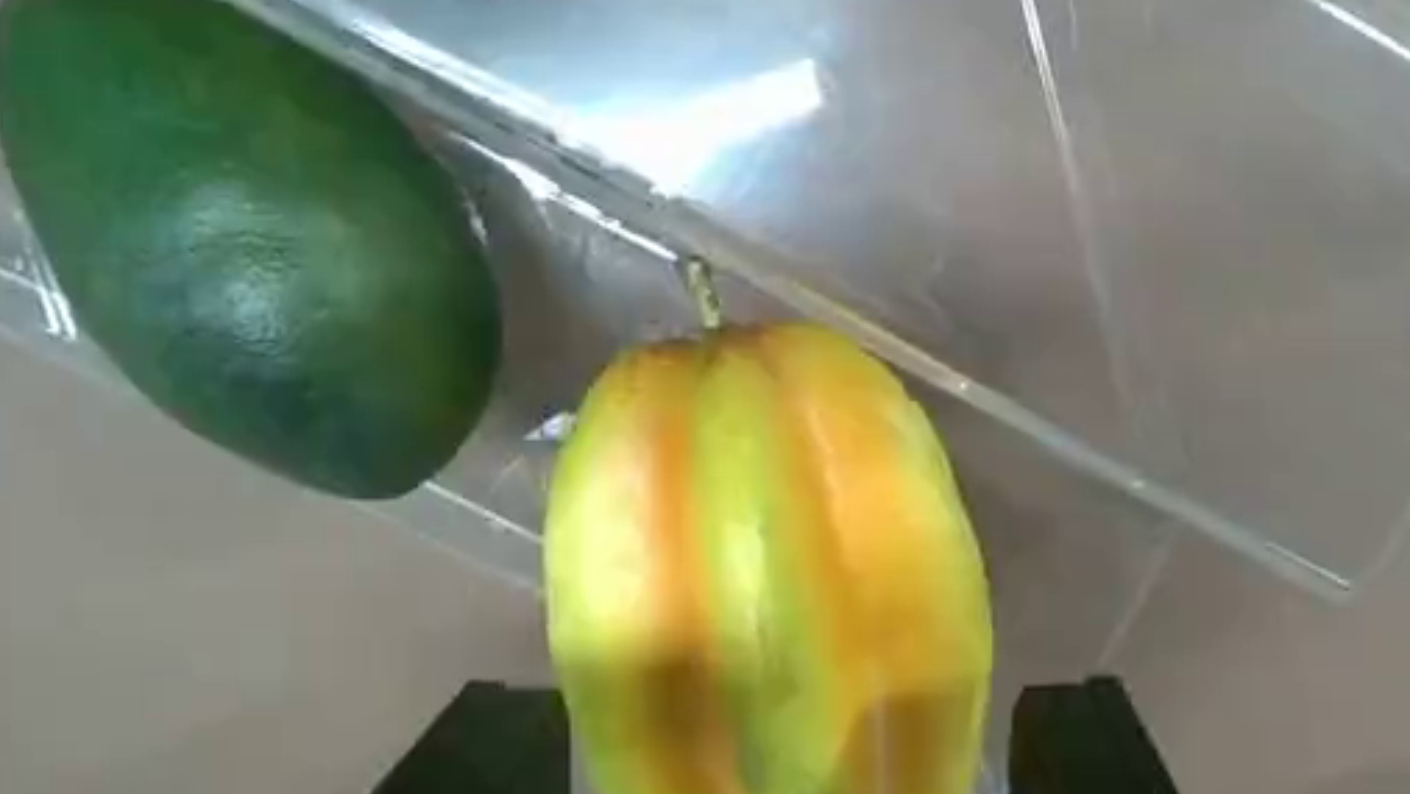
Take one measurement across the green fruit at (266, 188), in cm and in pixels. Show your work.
Physical span ≈ 5.5 cm
Edge pixels: (104, 351), (368, 87)
Apparent span = √((368 − 104)² + (351 − 87)²) = 373 px
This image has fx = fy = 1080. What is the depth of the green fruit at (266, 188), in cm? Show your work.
Depth = focal length × physical span / apparent span = 1080 × 5.5 / 373 = 15.9 cm
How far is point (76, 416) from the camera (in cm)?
23.4
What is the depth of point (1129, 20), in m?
0.239
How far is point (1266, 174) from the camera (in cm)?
24.6
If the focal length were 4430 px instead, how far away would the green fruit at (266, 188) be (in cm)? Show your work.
Depth = focal length × physical span / apparent span = 4430 × 5.5 / 373 = 65.3 cm
